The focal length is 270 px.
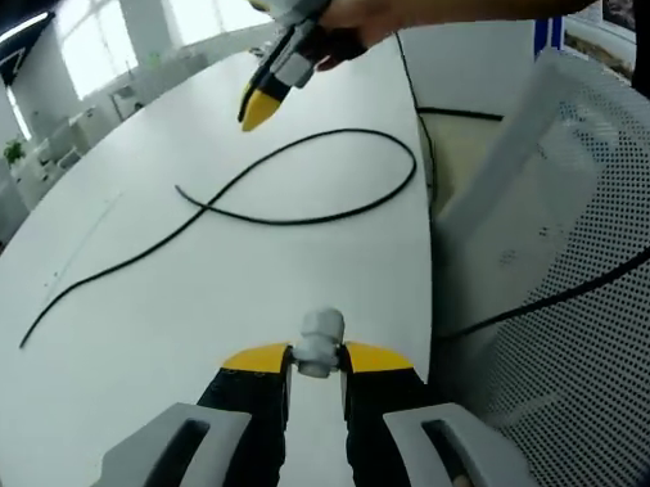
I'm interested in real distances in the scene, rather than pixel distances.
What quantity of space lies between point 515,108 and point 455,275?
178 millimetres

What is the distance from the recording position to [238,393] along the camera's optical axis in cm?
6.9

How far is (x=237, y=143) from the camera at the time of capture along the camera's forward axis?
508mm

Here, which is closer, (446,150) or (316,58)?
(316,58)

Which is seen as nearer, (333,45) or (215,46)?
(333,45)

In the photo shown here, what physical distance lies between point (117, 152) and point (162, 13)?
2.222 m

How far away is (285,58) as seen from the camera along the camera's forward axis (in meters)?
0.202

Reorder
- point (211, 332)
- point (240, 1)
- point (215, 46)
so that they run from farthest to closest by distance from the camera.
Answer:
point (215, 46), point (240, 1), point (211, 332)

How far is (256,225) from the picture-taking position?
13.45 inches

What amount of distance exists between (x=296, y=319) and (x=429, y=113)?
7.750ft

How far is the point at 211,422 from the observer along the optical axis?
5.2 centimetres

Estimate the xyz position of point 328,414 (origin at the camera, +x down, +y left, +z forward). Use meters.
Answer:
(0.141, -0.004, 0.191)

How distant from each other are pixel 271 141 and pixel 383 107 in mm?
270

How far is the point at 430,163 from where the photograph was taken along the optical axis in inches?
62.26

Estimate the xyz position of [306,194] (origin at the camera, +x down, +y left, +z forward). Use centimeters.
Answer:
(-6.8, 2.6, 37.1)

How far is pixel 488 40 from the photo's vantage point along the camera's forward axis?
131.1cm

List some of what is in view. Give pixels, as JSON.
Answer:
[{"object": "mesh chair", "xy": [619, 296]}, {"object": "cable gland", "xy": [319, 332]}]

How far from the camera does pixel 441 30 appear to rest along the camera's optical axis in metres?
1.378
